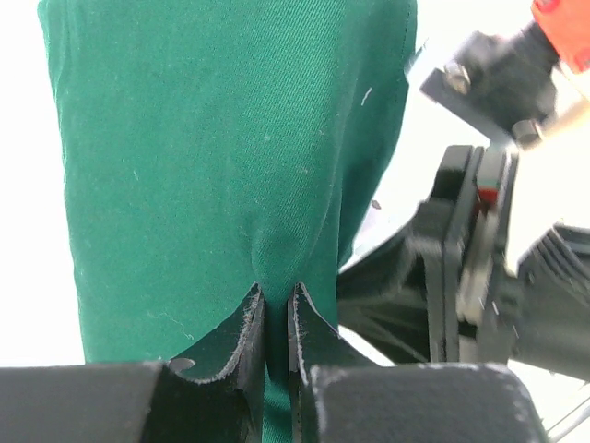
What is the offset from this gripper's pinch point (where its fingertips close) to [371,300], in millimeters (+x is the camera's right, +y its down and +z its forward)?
(39, 9, 11)

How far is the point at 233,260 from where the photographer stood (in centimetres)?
13.3

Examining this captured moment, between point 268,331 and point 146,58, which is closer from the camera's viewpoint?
point 268,331

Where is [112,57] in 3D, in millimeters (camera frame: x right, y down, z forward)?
(-71, -63, 134)

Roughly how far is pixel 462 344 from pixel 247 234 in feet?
0.290

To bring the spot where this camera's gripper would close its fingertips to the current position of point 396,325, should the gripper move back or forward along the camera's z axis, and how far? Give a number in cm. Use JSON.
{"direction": "forward", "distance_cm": 2.4}

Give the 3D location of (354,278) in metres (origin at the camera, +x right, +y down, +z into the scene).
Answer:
(0.028, 0.028, 0.186)

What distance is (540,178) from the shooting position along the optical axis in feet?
0.290

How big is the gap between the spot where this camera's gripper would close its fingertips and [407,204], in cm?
15.4

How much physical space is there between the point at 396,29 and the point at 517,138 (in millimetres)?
74

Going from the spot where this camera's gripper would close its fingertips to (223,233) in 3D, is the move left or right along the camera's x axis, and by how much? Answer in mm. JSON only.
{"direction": "left", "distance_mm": 20}

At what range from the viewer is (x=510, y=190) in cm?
11.2

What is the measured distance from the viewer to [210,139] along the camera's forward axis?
125mm

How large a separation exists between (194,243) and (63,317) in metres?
0.210

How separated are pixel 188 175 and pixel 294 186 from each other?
43mm

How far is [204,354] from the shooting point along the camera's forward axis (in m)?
0.075

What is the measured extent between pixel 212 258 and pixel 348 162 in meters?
0.065

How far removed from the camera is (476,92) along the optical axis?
0.081 metres

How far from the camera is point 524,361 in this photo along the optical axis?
5.04 inches

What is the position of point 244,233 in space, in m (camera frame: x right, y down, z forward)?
(-0.020, 0.003, 0.126)

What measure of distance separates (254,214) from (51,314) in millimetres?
247

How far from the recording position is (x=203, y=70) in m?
0.121

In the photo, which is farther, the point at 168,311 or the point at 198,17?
the point at 168,311

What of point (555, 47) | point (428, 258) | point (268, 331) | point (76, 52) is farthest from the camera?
point (76, 52)

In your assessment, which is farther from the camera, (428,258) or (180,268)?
(180,268)

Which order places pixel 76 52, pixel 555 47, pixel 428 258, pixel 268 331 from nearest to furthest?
pixel 555 47
pixel 268 331
pixel 428 258
pixel 76 52

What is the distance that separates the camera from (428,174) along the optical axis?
0.868 feet
